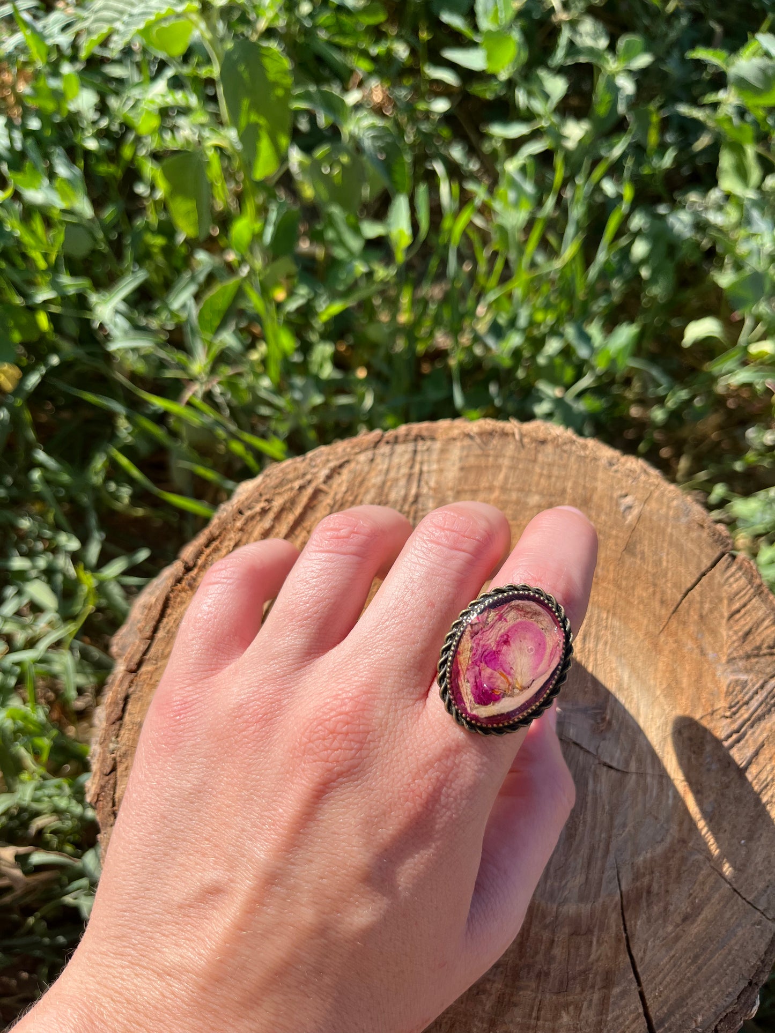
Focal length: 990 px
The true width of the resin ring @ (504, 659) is two centimetres.
